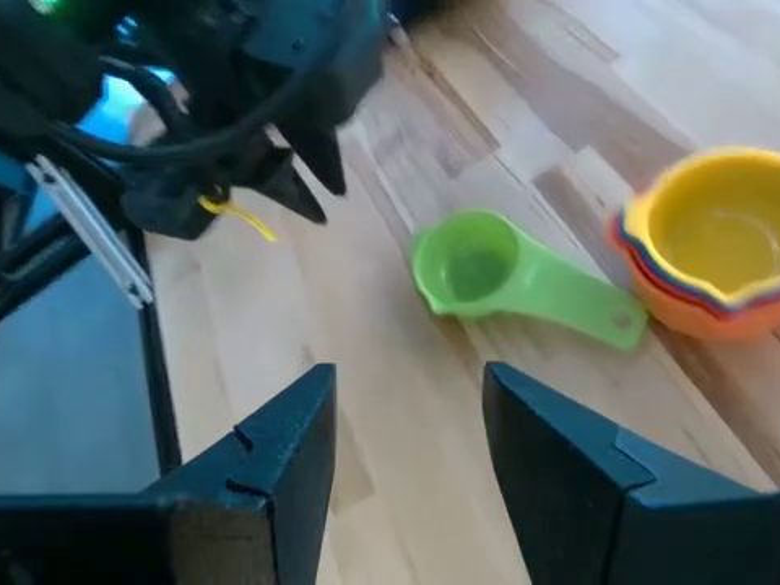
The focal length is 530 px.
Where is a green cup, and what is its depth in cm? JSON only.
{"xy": [519, 285], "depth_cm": 30.2}
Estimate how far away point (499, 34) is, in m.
0.424
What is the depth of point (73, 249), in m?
0.549
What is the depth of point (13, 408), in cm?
185.2
